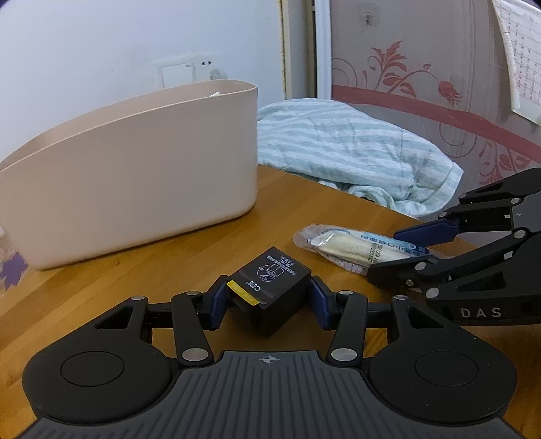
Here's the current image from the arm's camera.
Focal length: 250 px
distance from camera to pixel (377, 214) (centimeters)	23.6
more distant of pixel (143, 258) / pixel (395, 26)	pixel (395, 26)
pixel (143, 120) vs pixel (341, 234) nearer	pixel (143, 120)
